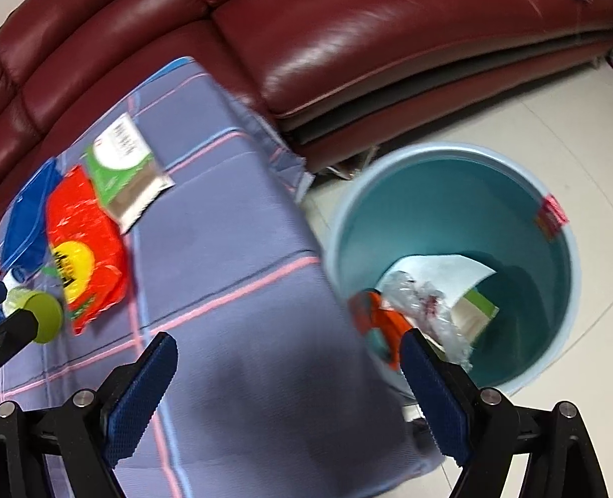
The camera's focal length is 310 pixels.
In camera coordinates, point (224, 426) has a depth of 16.8 cm.
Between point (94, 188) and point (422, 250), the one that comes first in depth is point (94, 188).
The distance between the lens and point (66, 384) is 21.3 cm.
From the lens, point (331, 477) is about 14.1 cm away.
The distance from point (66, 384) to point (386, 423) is 29.1 cm.
